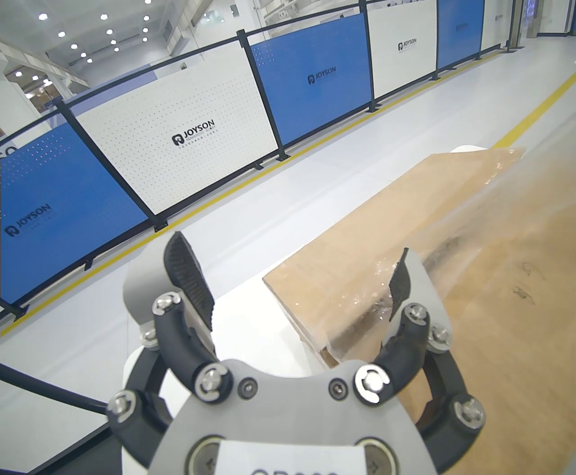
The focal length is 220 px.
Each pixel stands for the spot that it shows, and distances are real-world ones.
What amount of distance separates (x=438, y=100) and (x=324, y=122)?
1386 millimetres

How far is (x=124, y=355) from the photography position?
116.3 centimetres

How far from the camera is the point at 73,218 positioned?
169.4 cm

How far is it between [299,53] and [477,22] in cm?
323.6

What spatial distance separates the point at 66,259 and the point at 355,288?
2.656 metres

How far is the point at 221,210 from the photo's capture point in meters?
2.024

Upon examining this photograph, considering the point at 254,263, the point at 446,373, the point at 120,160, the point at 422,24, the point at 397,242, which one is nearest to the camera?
the point at 446,373

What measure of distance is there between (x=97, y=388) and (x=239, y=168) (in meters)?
2.048

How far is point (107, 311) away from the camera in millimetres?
1458

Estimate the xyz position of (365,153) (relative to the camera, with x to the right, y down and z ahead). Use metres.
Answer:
(0.682, -0.802, 2.020)

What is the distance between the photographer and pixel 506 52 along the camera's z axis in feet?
10.586

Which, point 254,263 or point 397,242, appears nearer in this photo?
point 397,242

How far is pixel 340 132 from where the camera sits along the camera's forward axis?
2559mm

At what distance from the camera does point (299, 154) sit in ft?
8.034

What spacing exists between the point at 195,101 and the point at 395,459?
2.327 metres

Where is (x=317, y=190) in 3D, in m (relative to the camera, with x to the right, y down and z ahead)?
(0.203, -0.396, 1.799)

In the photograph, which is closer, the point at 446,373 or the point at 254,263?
the point at 446,373

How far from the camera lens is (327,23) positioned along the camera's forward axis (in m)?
2.017

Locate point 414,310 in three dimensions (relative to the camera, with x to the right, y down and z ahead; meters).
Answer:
(0.048, 0.029, 0.085)

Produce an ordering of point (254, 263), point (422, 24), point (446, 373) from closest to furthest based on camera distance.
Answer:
point (446, 373)
point (254, 263)
point (422, 24)

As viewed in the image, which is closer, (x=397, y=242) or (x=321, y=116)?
(x=397, y=242)

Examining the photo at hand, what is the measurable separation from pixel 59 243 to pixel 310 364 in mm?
2479

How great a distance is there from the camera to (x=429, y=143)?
5.997 feet
